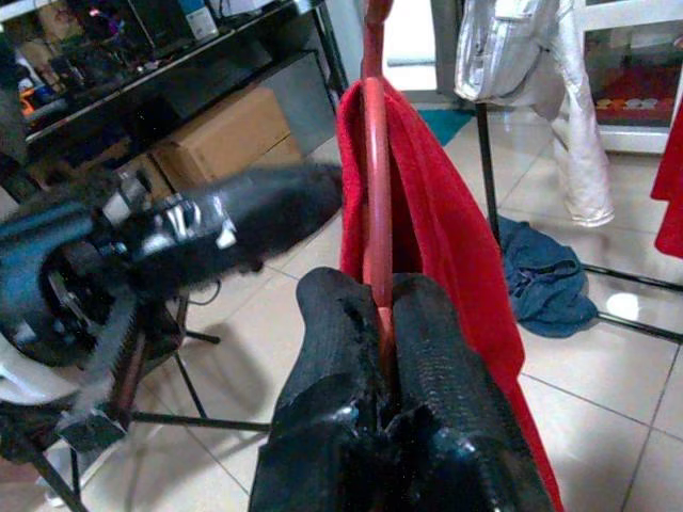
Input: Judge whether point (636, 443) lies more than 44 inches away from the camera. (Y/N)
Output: N
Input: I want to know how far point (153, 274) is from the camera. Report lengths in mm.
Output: The camera is 153 millimetres from point (153, 274).
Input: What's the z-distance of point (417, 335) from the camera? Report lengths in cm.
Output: Roughly 7.1 centimetres from the viewpoint.
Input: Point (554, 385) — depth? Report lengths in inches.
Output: Close to 35.5 inches.
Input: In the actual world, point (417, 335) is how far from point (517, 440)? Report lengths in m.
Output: 0.021 metres or so.
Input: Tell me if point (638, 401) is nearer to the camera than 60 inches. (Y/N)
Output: Y
